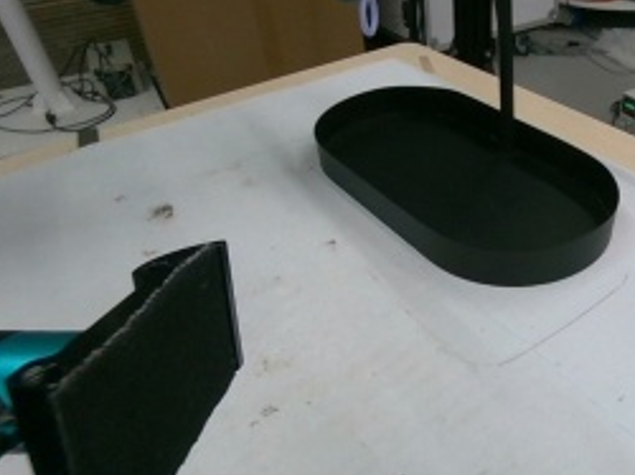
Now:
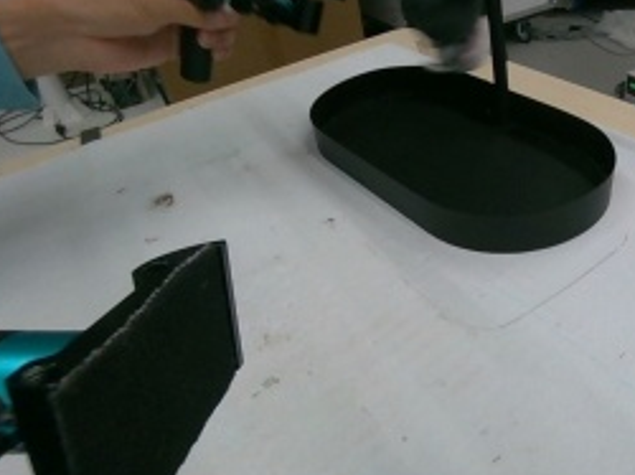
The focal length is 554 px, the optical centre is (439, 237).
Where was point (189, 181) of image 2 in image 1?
[189, 192]
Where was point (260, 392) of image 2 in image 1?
[258, 421]
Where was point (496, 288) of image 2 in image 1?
[497, 322]
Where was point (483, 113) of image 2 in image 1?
[488, 138]
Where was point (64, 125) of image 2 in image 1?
[55, 115]
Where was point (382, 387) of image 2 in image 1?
[381, 421]
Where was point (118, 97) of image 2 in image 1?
[111, 89]
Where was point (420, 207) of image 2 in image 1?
[423, 235]
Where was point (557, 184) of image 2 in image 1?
[559, 216]
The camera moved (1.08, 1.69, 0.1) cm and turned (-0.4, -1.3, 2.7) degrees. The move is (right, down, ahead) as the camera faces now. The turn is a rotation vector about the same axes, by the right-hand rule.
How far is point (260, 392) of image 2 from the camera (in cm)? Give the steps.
Match in image 1: (258, 421)
Lens distortion: small
With the camera's turn undone = (258, 421) rotated by (0.4, 1.3, -2.7) degrees = (281, 423)
Parallax in y = 423 - 392 = 31 px
Pixels from centre = 423 - 237 = 186 px
Depth = (focal length · move down - pixels from centre · move ahead) / parallax = (554 · 1.69 - 186 · 0.1) / 31 = (936.26 - 18.6) / 31 = 917.66 / 31 = 29.6 cm
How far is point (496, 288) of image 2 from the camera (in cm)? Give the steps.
Match in image 1: (497, 322)
Lens distortion: small
With the camera's turn undone = (497, 322) rotated by (0.4, 1.3, -2.7) degrees = (514, 315)
Parallax in y = 315 - 288 = 27 px
Pixels from centre = 315 - 237 = 78 px
Depth = (focal length · move down - pixels from centre · move ahead) / parallax = (554 · 1.69 - 78 · 0.1) / 27 = (936.26 - 7.8) / 27 = 928.46 / 27 = 34.4 cm
